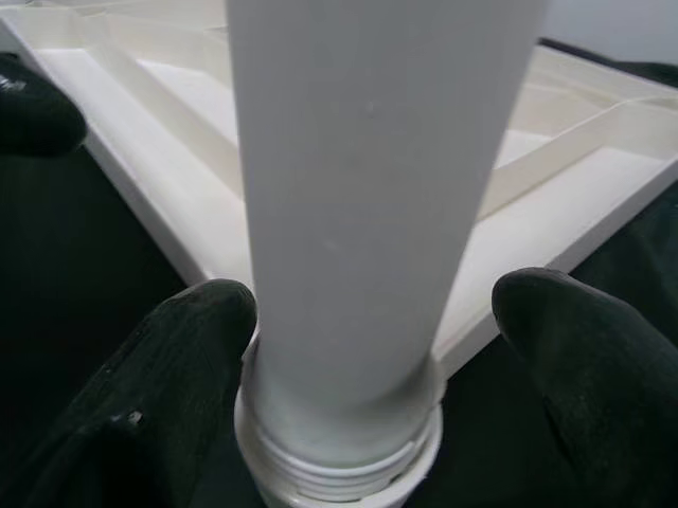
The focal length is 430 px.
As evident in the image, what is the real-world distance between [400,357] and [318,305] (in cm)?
1.6

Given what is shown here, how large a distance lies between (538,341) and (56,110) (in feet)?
0.359

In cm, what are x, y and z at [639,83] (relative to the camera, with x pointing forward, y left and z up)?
(26.1, -18.4, 10.1)

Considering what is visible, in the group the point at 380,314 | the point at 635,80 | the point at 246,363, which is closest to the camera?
the point at 380,314

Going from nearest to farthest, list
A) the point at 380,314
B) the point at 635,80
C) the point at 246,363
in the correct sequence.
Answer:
the point at 380,314 → the point at 246,363 → the point at 635,80

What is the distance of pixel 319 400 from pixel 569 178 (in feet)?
0.738

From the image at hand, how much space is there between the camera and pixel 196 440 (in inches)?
2.52

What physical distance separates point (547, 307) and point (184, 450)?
6.6 centimetres

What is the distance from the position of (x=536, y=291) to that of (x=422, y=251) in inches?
1.54

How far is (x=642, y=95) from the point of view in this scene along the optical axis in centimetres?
25.8

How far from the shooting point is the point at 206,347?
71 mm

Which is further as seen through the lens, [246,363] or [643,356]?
[246,363]

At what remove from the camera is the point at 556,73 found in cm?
29.5

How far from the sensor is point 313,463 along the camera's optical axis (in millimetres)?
84

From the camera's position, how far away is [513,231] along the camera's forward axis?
205 millimetres

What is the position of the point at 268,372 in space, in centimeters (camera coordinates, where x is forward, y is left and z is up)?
(8.0, 1.3, -2.3)

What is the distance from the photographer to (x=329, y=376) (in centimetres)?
7.1

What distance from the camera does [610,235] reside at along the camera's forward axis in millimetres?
208

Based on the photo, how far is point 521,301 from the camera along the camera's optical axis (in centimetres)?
8.7

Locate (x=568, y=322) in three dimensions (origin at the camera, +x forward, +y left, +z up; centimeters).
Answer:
(7.4, -4.0, -1.3)

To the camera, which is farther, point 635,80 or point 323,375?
point 635,80

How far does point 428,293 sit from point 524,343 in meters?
0.036
